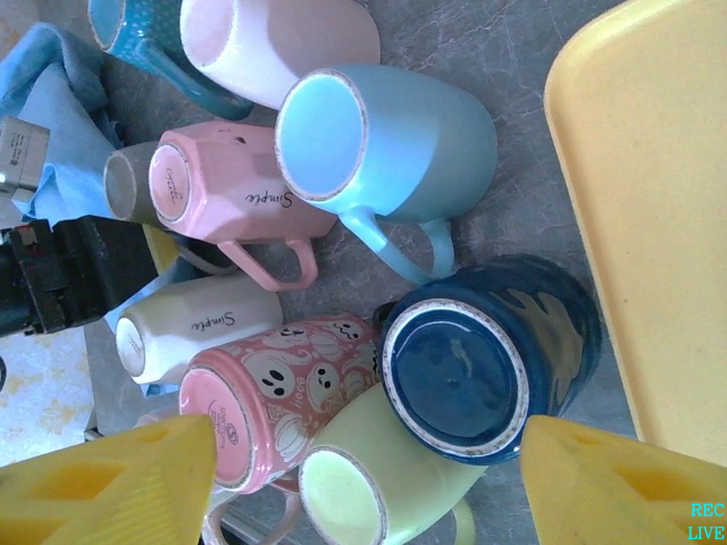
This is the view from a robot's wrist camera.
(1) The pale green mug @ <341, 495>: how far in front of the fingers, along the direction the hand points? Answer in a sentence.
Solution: That'd be 7.8 cm.
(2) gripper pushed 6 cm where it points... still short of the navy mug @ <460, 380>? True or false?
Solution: True.
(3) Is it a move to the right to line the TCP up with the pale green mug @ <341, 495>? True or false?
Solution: False.
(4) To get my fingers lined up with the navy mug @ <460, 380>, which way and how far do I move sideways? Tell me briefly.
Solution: 3.9 cm right to line up with the navy mug @ <460, 380>.
